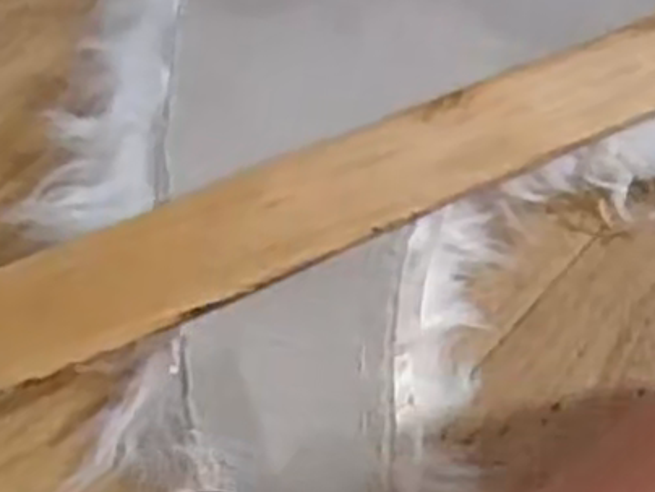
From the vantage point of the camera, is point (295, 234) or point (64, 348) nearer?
point (64, 348)

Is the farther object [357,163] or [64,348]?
[357,163]

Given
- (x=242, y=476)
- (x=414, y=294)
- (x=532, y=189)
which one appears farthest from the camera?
(x=532, y=189)

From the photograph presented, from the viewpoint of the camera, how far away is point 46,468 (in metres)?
0.406

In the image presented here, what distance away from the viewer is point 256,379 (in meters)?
0.404

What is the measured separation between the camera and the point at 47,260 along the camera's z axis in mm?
420

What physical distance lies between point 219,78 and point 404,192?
0.126 metres

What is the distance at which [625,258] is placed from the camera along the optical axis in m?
0.485

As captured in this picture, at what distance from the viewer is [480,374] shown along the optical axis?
439mm

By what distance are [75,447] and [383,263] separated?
14.0cm

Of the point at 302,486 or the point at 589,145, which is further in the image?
the point at 589,145

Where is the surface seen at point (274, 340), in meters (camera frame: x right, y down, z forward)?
(-0.020, 0.036, 0.414)

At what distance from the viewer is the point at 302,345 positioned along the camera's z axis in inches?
16.33

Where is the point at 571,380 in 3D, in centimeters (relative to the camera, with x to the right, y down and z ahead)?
(10.0, 5.5, 44.7)

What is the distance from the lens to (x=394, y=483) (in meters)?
0.391

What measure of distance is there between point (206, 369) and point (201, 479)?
0.042 metres

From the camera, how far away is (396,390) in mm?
430

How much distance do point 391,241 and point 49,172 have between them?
0.152 meters

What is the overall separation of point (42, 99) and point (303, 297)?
6.96 inches

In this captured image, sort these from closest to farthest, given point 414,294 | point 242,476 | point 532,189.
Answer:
point 242,476 → point 414,294 → point 532,189

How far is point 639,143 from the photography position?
0.499 metres

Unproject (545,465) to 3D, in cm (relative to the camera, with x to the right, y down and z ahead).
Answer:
(8.4, 8.4, 41.7)

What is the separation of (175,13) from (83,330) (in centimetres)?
19.1
